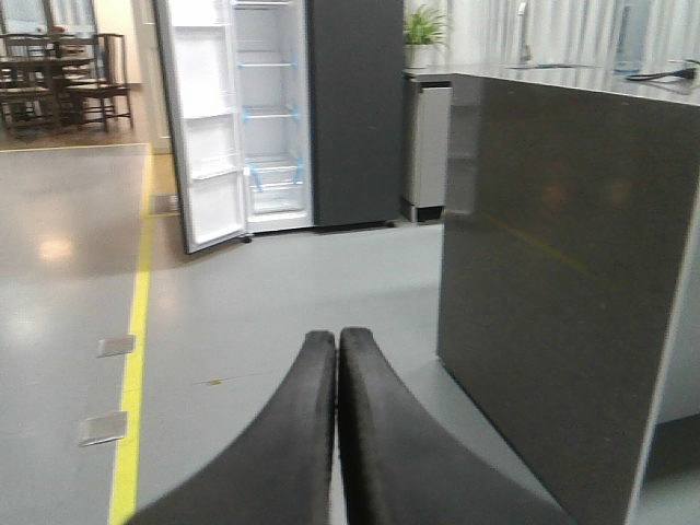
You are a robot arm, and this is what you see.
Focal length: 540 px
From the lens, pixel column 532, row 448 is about 4.3ft away.
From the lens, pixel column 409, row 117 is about 9.4ft away.
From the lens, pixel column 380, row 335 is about 6.2ft away.
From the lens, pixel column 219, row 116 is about 7.9ft away.
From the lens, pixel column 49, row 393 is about 5.3ft away.
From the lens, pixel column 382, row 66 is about 8.7ft away.
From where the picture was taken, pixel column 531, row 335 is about 4.1ft away.
